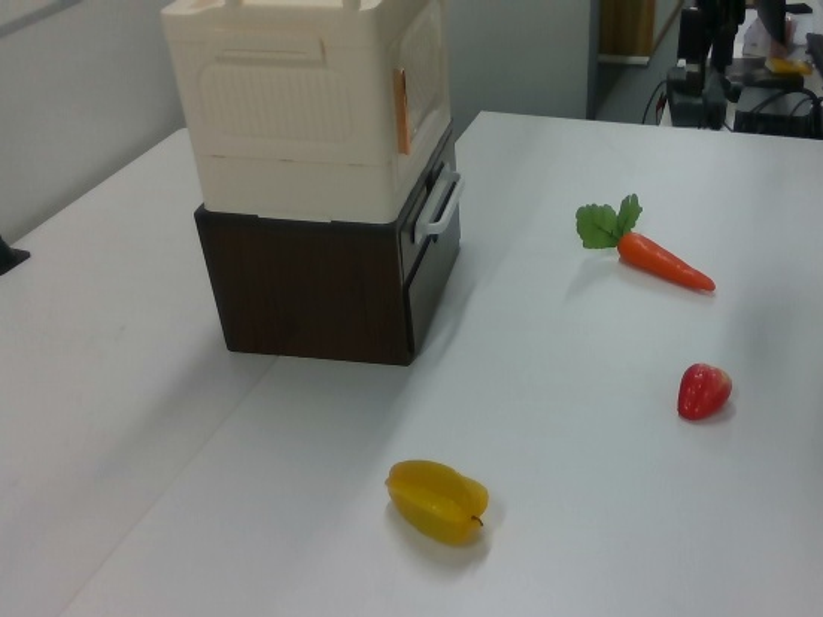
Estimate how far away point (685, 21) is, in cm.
107.9
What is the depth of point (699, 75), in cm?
112.8
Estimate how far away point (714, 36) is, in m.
1.10
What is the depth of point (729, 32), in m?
1.17
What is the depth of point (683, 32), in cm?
108.6
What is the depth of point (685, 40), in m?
1.09
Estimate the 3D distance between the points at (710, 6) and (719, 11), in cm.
2.1
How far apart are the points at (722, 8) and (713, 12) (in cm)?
1.4
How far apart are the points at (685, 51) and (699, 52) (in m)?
0.02
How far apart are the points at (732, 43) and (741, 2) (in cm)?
5.1
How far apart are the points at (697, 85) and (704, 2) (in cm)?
9.7
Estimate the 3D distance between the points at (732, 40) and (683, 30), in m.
0.13
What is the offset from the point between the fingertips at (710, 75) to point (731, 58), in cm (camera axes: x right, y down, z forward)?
3.2, -2.7, 1.7
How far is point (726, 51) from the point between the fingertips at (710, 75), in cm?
4.6
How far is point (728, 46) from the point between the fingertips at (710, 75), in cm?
4.9
